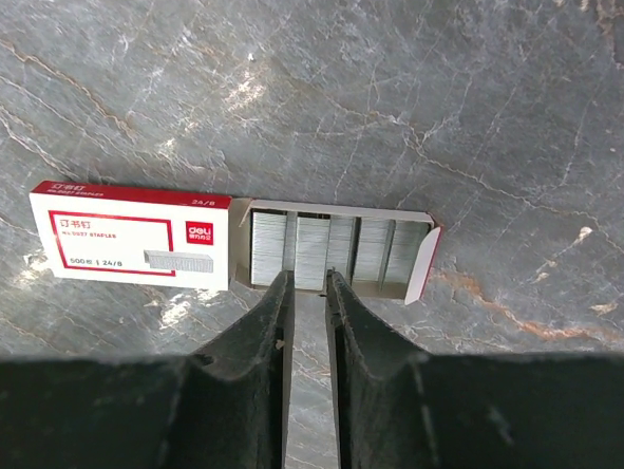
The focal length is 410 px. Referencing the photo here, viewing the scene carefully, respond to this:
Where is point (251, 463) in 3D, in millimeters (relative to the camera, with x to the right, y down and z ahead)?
(-10, 37, 66)

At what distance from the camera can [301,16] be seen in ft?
0.392

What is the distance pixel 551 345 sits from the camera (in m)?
0.201

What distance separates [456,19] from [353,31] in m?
0.030

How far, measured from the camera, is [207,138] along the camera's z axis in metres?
0.144

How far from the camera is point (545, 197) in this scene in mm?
152

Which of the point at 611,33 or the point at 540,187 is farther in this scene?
the point at 540,187

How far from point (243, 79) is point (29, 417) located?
118mm

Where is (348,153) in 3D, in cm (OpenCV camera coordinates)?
(1.3, -2.8, 14.5)

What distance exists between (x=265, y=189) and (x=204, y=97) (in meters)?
0.039

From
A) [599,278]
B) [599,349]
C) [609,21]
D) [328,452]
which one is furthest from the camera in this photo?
[328,452]

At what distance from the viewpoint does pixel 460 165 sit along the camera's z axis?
14.6cm

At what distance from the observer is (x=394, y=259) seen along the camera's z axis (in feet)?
0.563

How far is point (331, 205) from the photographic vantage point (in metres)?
0.158

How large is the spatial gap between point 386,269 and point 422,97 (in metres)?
0.073

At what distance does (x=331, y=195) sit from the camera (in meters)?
0.156

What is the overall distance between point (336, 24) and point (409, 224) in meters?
0.077

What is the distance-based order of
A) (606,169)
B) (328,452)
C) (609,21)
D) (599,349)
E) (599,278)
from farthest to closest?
(328,452), (599,349), (599,278), (606,169), (609,21)

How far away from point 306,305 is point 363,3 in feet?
0.409

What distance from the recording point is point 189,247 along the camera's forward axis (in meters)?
0.156

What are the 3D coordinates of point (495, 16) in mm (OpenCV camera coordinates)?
(53, -63, 118)

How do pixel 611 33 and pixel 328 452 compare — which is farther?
pixel 328 452

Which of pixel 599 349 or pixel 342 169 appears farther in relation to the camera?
pixel 599 349
